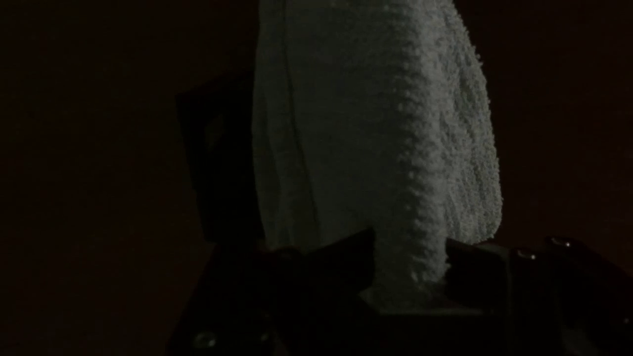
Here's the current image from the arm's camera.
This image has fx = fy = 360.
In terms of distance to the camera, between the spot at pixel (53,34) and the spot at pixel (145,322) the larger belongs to the spot at pixel (145,322).
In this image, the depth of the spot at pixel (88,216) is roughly 33.5 cm.
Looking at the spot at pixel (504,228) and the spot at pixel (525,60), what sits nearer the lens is the spot at pixel (525,60).
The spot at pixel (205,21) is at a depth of 27.8 cm.
